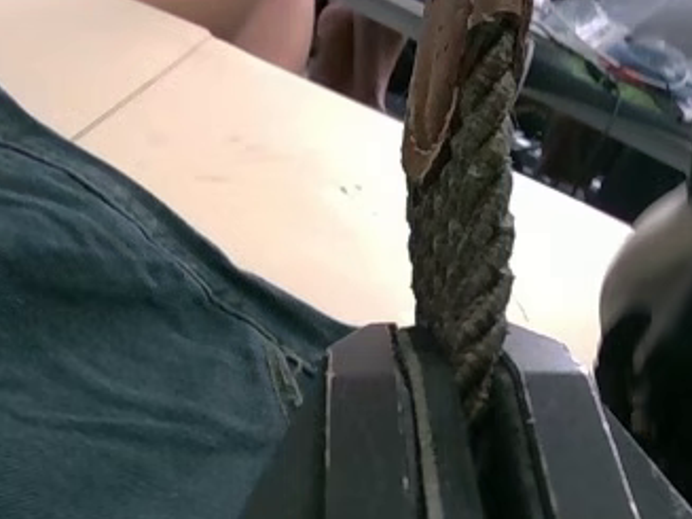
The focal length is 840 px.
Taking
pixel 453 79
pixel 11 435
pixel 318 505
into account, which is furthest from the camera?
pixel 11 435

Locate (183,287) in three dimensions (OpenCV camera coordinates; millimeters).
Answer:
(-65, 11, 337)

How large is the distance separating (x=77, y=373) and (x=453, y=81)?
0.228m

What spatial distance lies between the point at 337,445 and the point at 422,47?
5.3 centimetres

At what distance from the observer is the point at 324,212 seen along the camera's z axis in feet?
1.570

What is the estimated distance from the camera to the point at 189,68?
619 mm

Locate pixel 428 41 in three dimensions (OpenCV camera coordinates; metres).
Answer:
(0.009, -0.024, 0.096)

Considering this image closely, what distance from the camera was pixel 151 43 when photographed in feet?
2.083

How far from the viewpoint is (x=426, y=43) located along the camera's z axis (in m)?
0.096

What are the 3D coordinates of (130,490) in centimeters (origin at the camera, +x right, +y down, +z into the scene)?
(-6.5, 6.9, 24.9)

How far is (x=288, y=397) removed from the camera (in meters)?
0.317

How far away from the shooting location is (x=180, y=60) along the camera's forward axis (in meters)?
0.639

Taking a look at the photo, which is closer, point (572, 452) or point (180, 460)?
point (572, 452)

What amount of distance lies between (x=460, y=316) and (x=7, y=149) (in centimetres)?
31.5

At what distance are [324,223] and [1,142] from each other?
0.174 metres

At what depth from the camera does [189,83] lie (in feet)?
1.931

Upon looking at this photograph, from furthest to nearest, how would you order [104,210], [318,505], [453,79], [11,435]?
[104,210], [11,435], [453,79], [318,505]

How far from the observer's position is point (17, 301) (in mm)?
288

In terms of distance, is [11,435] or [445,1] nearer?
[445,1]

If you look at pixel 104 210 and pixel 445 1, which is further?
pixel 104 210

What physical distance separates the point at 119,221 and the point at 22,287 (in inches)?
2.25

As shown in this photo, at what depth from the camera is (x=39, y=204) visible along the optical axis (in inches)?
12.85
